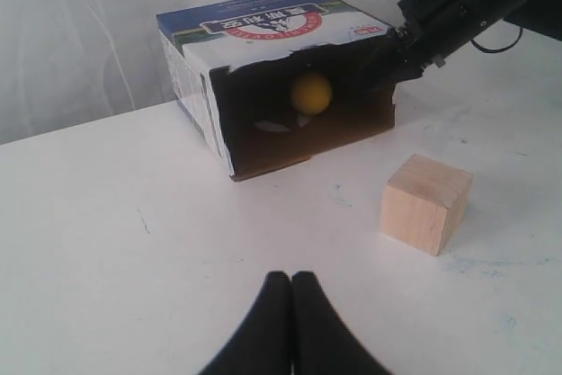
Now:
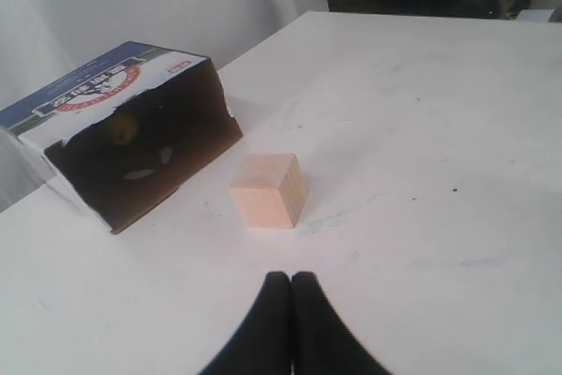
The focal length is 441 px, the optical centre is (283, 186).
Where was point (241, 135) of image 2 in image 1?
[392, 126]
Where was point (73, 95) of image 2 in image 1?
[245, 23]
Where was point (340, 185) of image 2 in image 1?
[504, 229]
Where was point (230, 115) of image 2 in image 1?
[392, 101]
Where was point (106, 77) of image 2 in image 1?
[283, 16]
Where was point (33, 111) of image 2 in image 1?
[201, 24]
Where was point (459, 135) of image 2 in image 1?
out of view
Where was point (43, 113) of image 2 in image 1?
[211, 31]
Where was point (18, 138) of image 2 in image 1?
[181, 47]
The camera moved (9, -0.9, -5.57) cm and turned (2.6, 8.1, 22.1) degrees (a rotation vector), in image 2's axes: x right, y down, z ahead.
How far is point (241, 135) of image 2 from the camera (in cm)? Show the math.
In image 1: (392, 126)
Lens distortion: small
Corrected for the turn = (392, 126) rotated by (-2.6, -8.1, -22.1) degrees = (303, 123)
Shift in x = 303 − 241 = 62 px
Pixels from centre = 303 − 283 = 20 px
Depth = (focal length × move right − pixels from centre × move ahead) ÷ shift = (441 × 9 − 20 × (-5.57)) ÷ 62 = (3969 − (-111.4)) ÷ 62 = 4080.4 ÷ 62 = 65.8 cm
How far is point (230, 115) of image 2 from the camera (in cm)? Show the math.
In image 1: (392, 101)
Lens distortion: small
Corrected for the turn = (392, 101) rotated by (-2.6, -8.1, -22.1) degrees = (294, 101)
Shift in x = 294 − 230 = 64 px
Pixels from centre = 294 − 283 = 11 px
Depth = (focal length × move right − pixels from centre × move ahead) ÷ shift = (441 × 9 − 11 × (-5.57)) ÷ 64 = (3969 − (-61.27)) ÷ 64 = 4030.27 ÷ 64 = 63.0 cm
